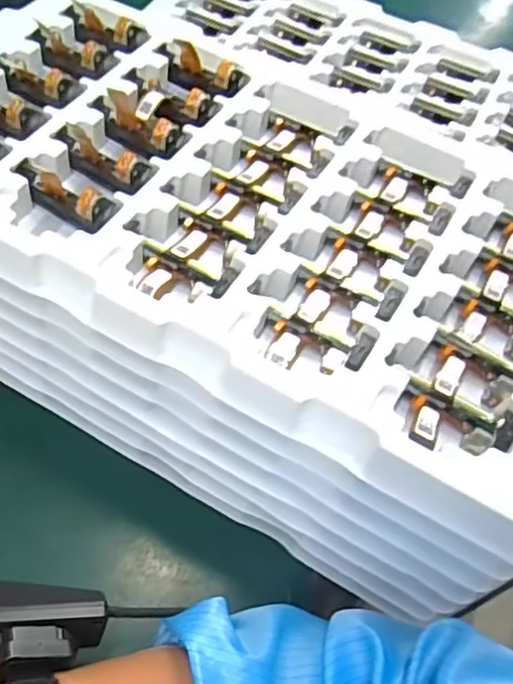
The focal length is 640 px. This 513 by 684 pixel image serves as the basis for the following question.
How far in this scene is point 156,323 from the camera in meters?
0.317

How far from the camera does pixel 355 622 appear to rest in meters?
0.307

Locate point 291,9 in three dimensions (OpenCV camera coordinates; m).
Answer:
(0.021, -0.314, 0.725)

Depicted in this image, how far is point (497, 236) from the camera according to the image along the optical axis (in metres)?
0.436

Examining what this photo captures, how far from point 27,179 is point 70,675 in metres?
0.269

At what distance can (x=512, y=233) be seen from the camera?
0.435m

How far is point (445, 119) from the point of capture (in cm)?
65.5

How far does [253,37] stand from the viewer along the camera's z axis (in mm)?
680

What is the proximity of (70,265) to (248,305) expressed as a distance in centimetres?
9.3

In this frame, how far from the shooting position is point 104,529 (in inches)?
15.05

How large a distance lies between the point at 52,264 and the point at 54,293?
1.5 centimetres

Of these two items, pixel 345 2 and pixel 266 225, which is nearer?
pixel 266 225

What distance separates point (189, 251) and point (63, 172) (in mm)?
96

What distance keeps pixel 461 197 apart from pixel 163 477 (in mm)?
242

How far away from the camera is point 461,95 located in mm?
688

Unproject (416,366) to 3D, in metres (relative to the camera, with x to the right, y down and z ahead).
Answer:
(0.080, 0.017, 0.366)

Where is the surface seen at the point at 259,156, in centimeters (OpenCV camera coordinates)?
(-0.4, -10.9, 43.1)

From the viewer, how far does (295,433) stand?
1.040ft
